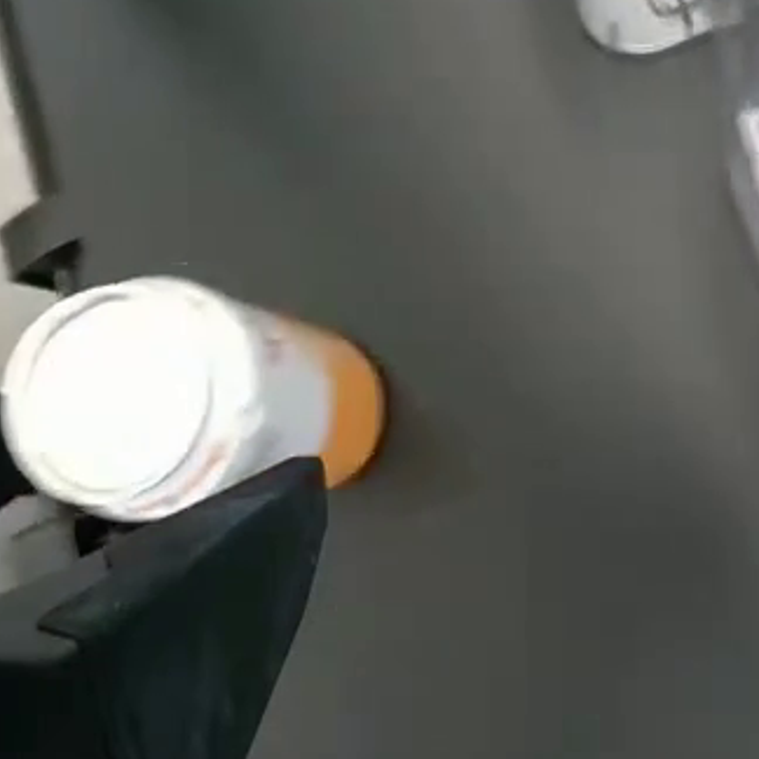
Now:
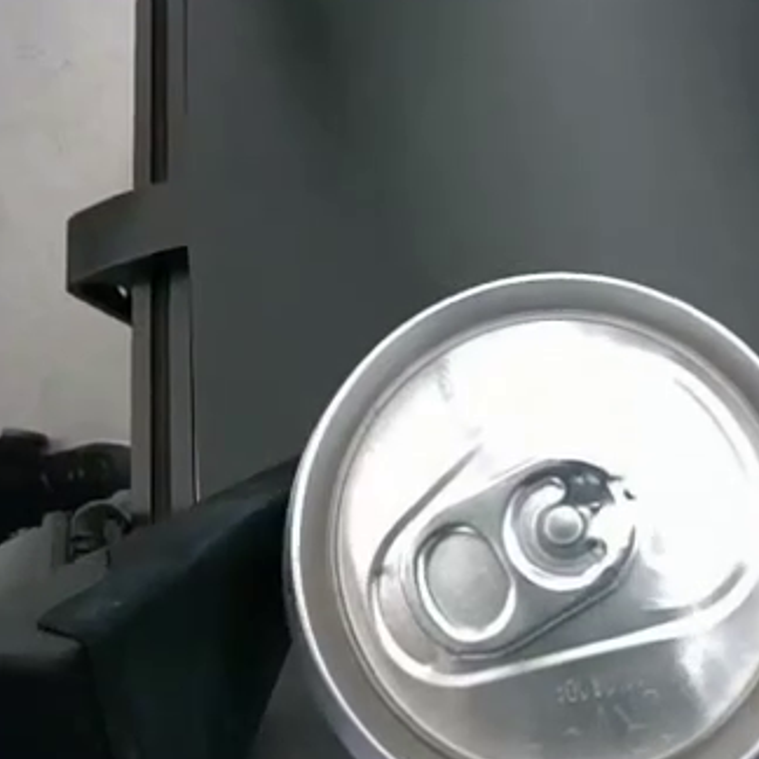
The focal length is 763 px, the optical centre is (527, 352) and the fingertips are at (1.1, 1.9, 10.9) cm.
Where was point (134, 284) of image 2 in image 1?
[55, 270]
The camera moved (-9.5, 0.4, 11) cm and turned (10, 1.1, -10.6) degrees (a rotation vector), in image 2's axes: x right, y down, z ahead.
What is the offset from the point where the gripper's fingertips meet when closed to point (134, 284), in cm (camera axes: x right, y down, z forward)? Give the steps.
Match in image 1: (55, 270)
Lens distortion: small
Corrected for the turn = (55, 270) rotated by (-10, -1.1, 10.6) degrees = (52, 316)
Parallax in x = 52 - 134 = -82 px
Pixels from centre = 52 - 527 = -475 px
Depth = (focal length × move right - pixels from centre × move ahead) / parallax = (763 × (-9.5) - (-475) × 11) / (-82) = (-7248.5 - (-5225)) / (-82) = -2023.5 / (-82) = 24.7 cm
Right of the camera = (x - centre x) × depth / focal length = (134 - 527) × 24.7 / 763 = -12.7 cm
Down from the camera = (y - centre y) × depth / focal length = (284 - 352) × 24.7 / 763 = -2.2 cm
From the fingertips = (right, down, depth) - fingertips = (-12.7, -2.2, 24.7) - (1.1, 1.9, 10.9) = (-13.8, -4.1, 13.8) cm
Between the fingers? no
